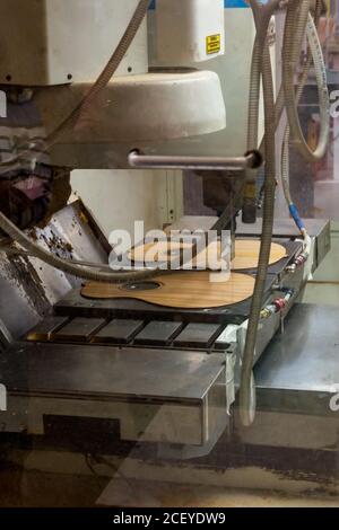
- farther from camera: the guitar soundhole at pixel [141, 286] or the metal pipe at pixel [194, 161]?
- The guitar soundhole is further away.
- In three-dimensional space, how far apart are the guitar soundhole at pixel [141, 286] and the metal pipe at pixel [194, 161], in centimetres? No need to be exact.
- That's roughly 60cm.
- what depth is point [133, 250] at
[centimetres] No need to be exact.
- About 359cm.
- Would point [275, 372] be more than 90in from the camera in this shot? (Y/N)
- Y
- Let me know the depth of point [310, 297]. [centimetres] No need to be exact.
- Maybe 388cm.
